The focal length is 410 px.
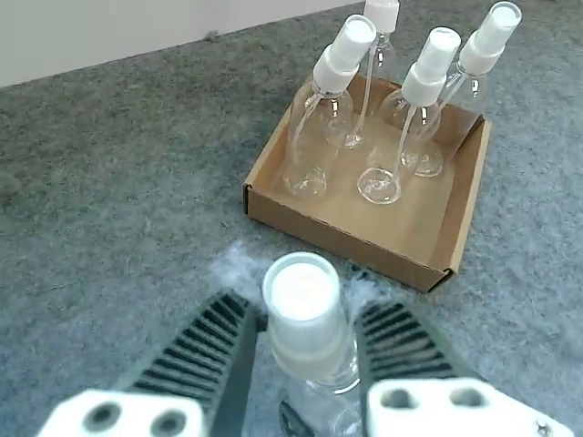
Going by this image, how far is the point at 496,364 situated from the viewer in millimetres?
276

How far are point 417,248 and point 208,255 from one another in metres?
0.161

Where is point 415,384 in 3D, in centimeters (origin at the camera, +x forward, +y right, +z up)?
(8.0, 2.4, -3.2)

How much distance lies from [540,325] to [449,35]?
0.207 metres

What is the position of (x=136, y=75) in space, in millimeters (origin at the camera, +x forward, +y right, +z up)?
(388, -146, 133)

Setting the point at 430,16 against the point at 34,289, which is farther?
the point at 430,16

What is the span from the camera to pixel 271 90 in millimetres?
396

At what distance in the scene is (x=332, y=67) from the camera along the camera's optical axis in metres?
0.235

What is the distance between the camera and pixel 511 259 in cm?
31.8

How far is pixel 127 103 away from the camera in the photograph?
0.369 m

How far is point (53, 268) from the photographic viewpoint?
28.3 centimetres

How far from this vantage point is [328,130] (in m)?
0.286

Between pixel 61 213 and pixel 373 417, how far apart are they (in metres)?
0.299

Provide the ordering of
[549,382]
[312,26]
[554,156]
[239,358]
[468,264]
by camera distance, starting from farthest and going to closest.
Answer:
[312,26] → [554,156] → [468,264] → [549,382] → [239,358]

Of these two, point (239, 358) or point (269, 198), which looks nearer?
point (239, 358)

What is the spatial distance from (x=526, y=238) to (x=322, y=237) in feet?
0.553

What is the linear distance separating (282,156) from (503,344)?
0.208 m

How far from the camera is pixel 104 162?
0.334 m

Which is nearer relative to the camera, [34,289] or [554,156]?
[34,289]

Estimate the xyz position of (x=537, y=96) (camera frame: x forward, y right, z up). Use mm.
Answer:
(420, 251, 122)

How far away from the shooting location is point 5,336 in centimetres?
25.6

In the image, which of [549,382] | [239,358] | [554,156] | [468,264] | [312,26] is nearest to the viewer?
[239,358]

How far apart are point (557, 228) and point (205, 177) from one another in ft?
0.945
